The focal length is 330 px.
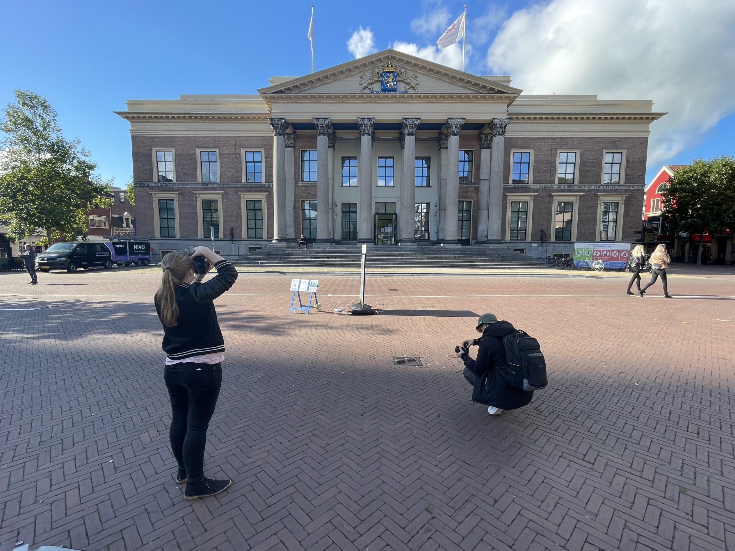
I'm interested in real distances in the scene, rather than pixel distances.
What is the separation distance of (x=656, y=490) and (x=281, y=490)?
312 cm

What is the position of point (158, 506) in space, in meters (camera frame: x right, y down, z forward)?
(-1.61, 1.79, 2.51)

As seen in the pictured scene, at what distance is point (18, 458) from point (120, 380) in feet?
5.67

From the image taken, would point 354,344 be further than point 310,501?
Yes

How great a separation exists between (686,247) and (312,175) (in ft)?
171

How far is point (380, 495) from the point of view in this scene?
263 centimetres

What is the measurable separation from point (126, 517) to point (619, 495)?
385cm

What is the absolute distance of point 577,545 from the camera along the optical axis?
2176 mm

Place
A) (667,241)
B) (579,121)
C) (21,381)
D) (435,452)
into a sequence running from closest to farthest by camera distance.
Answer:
(435,452) → (21,381) → (579,121) → (667,241)

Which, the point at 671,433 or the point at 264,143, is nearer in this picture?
the point at 671,433

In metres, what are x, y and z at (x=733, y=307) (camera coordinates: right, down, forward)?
(12.02, 1.05, 10.63)

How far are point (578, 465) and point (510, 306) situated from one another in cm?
787

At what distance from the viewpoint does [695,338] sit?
6.97 metres

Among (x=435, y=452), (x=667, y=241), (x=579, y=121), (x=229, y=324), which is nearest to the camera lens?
(x=435, y=452)

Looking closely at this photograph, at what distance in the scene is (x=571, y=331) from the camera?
751 centimetres

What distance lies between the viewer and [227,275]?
2581mm

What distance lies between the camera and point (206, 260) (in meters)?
2.58

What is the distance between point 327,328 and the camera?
300 inches

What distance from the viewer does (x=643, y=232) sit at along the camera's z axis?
117ft

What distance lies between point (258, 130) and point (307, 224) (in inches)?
409

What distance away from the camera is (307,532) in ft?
7.48

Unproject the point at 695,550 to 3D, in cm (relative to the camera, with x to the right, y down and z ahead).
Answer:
(216, 181, 213)

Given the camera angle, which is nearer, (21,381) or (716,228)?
(21,381)
